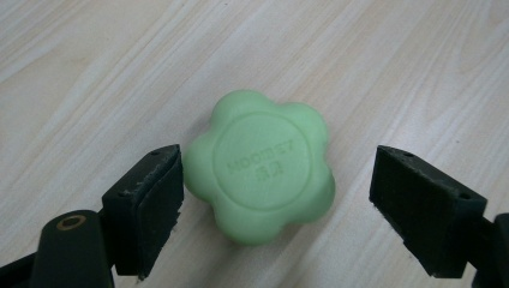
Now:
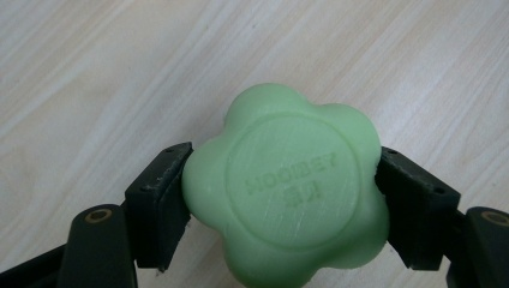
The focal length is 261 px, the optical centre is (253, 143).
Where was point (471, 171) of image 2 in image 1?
[434, 129]
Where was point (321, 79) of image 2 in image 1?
[289, 49]
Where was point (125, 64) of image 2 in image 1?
[104, 35]
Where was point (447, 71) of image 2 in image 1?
[403, 42]
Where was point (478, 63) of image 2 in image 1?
[430, 35]
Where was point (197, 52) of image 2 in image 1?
[173, 25]
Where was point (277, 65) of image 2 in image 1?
[248, 36]
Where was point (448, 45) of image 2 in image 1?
[402, 20]
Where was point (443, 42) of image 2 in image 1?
[398, 18]
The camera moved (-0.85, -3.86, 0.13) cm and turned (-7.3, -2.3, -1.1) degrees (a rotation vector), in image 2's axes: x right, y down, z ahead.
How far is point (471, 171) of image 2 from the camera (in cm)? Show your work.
Match in image 1: (434, 129)
Lens distortion: small
With the camera's turn undone = (434, 129) rotated by (7.3, 2.3, 1.1) degrees = (453, 98)
Shift in y = 98 - 171 = -73 px
Pixels from centre = 98 - 143 = -45 px
Depth = (focal length * move down - pixels from centre * move ahead) / shift = (261 * (-3.86) - (-45) * 0.13) / (-73) = (-1007.46 - (-5.85)) / (-73) = -1001.61 / (-73) = 13.7 cm
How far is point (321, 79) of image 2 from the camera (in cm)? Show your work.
Match in image 1: (289, 49)
Lens distortion: small
With the camera's turn undone = (289, 49) rotated by (7.3, 2.3, 1.1) degrees = (304, 9)
Shift in y = 9 - 79 = -70 px
Pixels from centre = 9 - 143 = -134 px
Depth = (focal length * move down - pixels from centre * move ahead) / shift = (261 * (-3.86) - (-134) * 0.13) / (-70) = (-1007.46 - (-17.42)) / (-70) = -990.04 / (-70) = 14.1 cm
